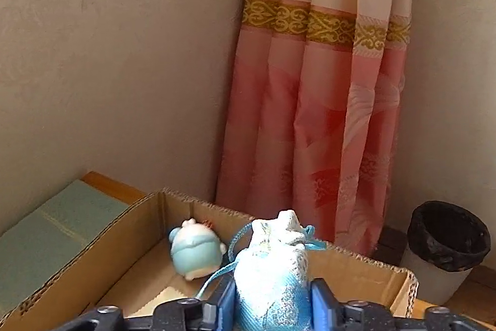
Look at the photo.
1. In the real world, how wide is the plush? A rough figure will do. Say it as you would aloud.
Forty-eight millimetres.
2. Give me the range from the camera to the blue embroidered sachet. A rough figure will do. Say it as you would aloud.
One hundred twenty millimetres.
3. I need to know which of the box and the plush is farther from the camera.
The plush.
